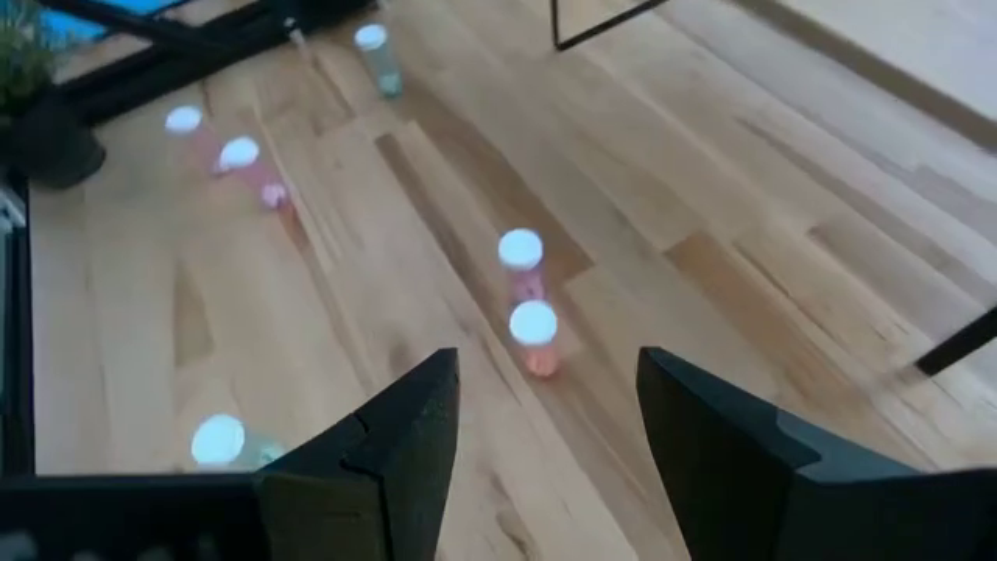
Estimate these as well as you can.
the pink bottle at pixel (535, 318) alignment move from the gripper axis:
right 0.004 m, then down 0.064 m
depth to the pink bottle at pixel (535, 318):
0.283 m
